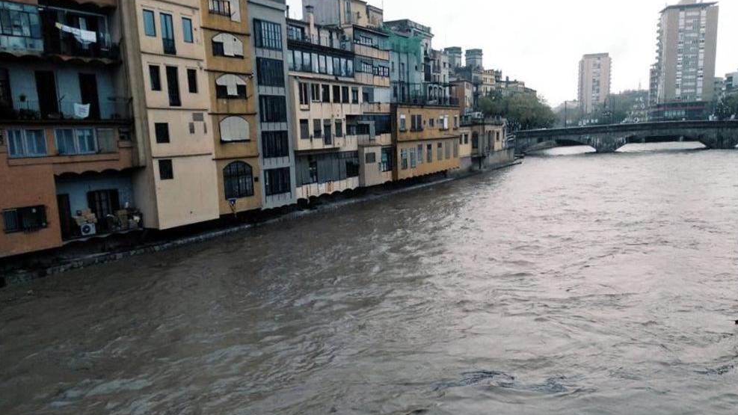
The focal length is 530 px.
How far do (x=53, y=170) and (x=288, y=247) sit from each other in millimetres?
10163

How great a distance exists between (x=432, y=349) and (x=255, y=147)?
19.7m

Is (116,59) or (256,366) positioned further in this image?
(116,59)

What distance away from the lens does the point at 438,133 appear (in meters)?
50.3

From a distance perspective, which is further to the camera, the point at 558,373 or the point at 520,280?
the point at 520,280

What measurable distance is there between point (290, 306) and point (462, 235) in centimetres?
1242

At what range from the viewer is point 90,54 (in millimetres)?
22366

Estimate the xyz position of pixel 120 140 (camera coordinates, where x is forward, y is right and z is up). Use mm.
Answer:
(23341, -11186, 3020)

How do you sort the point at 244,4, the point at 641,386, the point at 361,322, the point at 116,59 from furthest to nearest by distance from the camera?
the point at 244,4 → the point at 116,59 → the point at 361,322 → the point at 641,386

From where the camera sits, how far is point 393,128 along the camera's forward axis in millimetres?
42940

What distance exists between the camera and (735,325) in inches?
536

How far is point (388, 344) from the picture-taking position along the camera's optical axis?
43.2 ft

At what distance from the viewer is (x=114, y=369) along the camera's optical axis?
1238 centimetres

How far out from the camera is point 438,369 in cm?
1168

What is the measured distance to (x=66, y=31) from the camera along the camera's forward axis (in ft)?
70.3

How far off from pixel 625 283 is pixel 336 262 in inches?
414

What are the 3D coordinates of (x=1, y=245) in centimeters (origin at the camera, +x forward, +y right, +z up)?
(1928, -1375, -143)

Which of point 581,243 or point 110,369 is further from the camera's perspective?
point 581,243

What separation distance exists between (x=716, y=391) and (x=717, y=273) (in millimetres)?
9541

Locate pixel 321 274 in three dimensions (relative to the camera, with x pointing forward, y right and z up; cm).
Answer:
(1982, -179, -254)

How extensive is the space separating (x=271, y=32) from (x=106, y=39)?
973cm

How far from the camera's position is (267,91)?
30.2m

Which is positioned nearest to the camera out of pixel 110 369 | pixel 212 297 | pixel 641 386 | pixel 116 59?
pixel 641 386
